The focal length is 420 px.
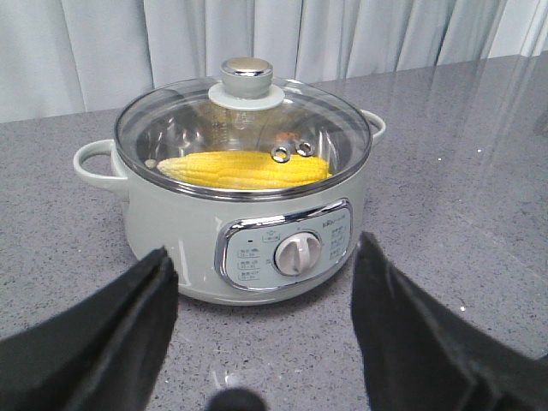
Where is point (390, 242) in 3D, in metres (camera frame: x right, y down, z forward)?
(0.130, 0.063, 0.476)

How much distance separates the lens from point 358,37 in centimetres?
87.0

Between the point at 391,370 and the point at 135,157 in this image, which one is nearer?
the point at 391,370

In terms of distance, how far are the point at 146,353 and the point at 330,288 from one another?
34.1cm

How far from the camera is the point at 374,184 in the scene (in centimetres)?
57.4

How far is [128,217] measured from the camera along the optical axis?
374 mm

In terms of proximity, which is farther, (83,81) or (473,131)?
(473,131)

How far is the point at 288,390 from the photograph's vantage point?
12.89 inches

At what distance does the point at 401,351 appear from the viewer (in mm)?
88

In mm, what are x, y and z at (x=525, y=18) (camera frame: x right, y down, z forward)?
(619, -416, 1045)

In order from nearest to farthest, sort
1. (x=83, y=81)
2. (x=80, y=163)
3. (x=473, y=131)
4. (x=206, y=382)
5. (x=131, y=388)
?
(x=131, y=388) → (x=206, y=382) → (x=80, y=163) → (x=83, y=81) → (x=473, y=131)

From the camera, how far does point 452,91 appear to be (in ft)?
2.872

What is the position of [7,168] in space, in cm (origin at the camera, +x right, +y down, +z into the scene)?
(-35.6, -2.4, 56.3)

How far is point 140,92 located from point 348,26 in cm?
42.9

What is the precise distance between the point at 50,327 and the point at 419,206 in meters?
0.512

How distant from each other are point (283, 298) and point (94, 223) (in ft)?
0.808

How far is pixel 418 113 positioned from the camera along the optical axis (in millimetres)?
774

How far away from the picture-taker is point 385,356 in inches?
3.69

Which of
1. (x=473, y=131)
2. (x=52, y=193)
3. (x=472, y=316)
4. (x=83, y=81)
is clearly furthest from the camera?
(x=473, y=131)

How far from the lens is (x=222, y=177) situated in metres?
0.424

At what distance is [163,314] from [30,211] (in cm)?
47.0

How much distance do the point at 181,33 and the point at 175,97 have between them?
12.03 inches

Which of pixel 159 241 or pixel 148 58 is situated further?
pixel 148 58
